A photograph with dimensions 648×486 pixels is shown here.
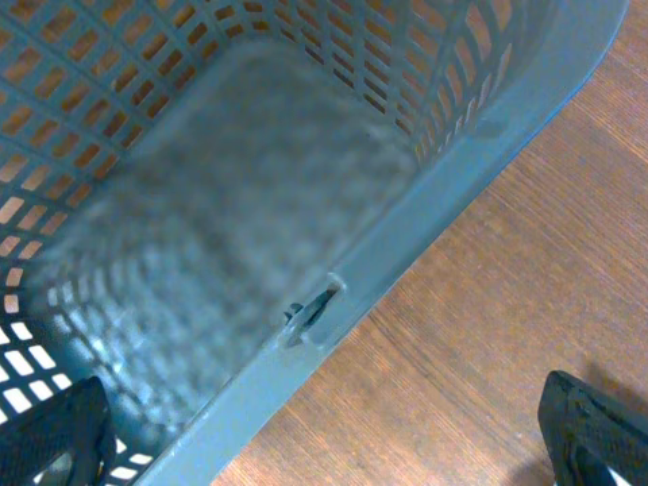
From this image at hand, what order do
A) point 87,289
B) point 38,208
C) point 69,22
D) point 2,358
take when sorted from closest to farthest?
1. point 69,22
2. point 2,358
3. point 38,208
4. point 87,289

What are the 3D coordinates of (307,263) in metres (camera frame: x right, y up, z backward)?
(-0.015, -0.019, -0.387)

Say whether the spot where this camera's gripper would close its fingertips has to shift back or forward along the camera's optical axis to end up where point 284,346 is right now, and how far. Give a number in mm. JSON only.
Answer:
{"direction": "forward", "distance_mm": 42}

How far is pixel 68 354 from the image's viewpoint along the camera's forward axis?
0.41 m

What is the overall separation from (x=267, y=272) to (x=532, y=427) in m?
0.26

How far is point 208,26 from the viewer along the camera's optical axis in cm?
37.9

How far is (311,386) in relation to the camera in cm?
39.9

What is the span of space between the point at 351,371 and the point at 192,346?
0.476 ft

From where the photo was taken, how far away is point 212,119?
1.364 feet

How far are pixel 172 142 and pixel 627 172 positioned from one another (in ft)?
1.36

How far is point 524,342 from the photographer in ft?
1.24

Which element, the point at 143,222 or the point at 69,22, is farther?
the point at 143,222

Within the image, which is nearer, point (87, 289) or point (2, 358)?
point (2, 358)

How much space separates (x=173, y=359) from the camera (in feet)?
1.29

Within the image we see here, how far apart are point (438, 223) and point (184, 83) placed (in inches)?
13.79

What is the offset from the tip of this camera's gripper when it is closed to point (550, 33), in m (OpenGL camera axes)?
(0.072, 0.101, -0.043)

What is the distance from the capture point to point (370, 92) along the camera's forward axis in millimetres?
366

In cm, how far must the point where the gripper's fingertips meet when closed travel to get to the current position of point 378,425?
32.3

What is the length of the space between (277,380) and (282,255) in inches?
10.10

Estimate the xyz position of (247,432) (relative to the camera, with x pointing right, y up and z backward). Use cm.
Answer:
(-2.4, -5.9, -13.6)

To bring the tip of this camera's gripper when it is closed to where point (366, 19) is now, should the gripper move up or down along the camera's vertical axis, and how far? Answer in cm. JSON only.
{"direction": "up", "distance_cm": 17.8}

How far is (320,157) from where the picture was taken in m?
0.40

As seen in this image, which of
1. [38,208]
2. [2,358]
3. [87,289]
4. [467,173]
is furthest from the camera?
[87,289]

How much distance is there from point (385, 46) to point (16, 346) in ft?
1.25

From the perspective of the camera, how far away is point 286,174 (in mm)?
399

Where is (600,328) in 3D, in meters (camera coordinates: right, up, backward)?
(0.235, -0.073, -0.368)

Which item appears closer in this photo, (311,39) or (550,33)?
(550,33)
